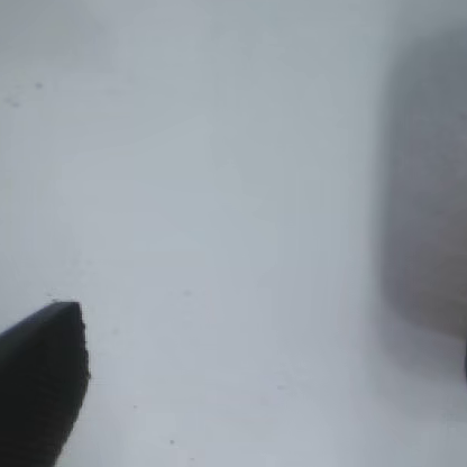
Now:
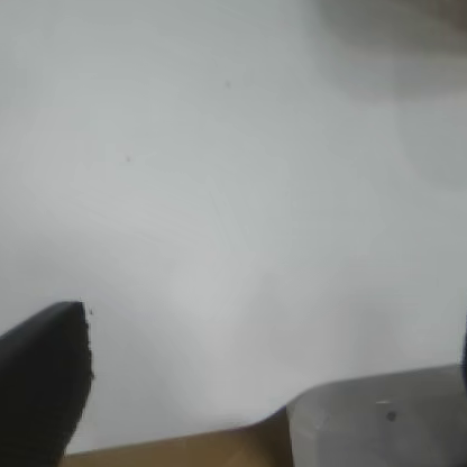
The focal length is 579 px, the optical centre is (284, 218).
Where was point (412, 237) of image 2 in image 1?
out of view
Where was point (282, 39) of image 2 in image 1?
[327, 409]
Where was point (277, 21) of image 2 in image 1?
[325, 395]
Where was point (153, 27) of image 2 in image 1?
[205, 389]
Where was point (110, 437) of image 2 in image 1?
out of view
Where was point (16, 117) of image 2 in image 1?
hidden
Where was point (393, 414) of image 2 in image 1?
out of view
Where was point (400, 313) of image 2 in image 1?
out of view
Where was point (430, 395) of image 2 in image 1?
out of view
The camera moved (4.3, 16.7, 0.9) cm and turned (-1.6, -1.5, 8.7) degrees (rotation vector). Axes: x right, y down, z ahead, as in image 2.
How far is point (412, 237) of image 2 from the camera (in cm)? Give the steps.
Same point in image 1: out of view, so can't triangulate
Estimated depth ≈ 31.5 cm
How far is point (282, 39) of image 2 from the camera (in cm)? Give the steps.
Same point in image 1: (327, 409)
Lens distortion: small
Without the rotation = (327, 409) rotated by (1.6, 1.5, -8.7) degrees = (369, 382)
Parallax in y = 382 - 39 = 343 px
Pixels from centre = 382 - 218 = 164 px
Depth = (focal length · move down - pixels from centre · move ahead) / parallax = (579 · 16.7 - 164 · 0.9) / 343 = (9669.3 - 147.6) / 343 = 9521.7 / 343 = 27.8 cm
